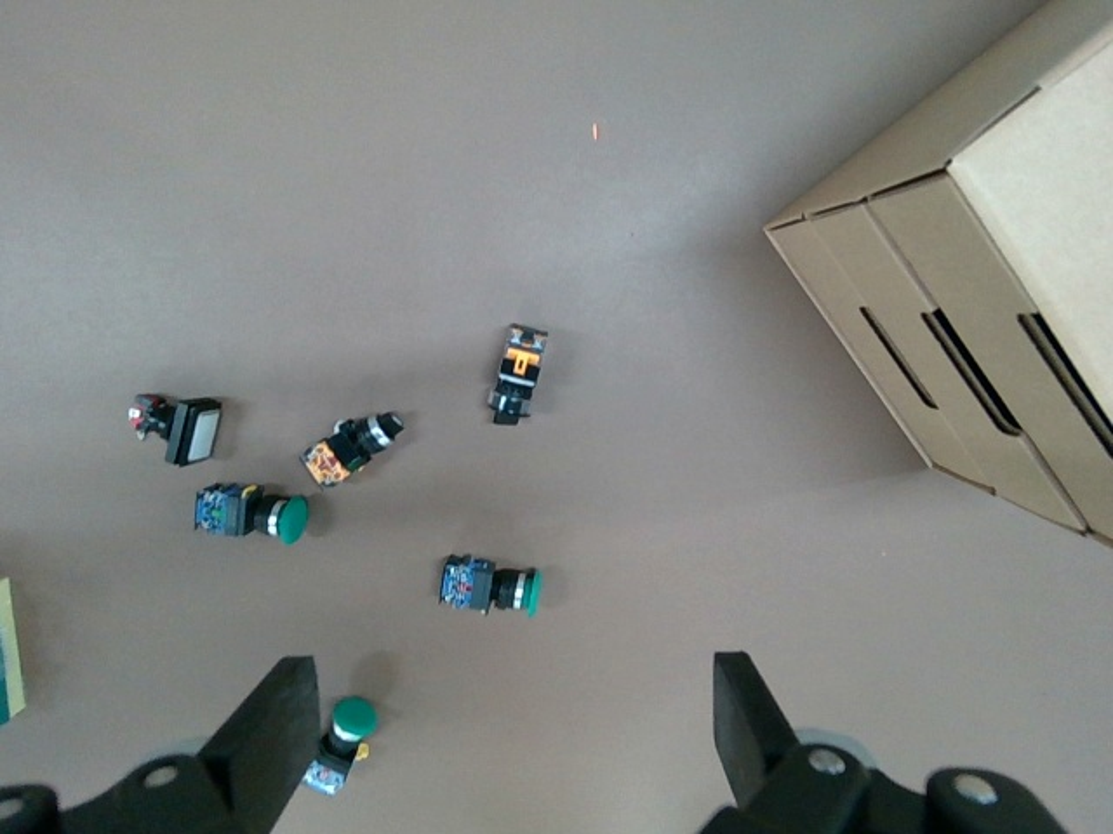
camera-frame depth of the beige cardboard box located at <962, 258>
The beige cardboard box located at <962, 258> appears at a camera distance of 30.4 centimetres.
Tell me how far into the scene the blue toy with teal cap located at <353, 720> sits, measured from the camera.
The photo places the blue toy with teal cap located at <353, 720> at a depth of 55.7 centimetres.
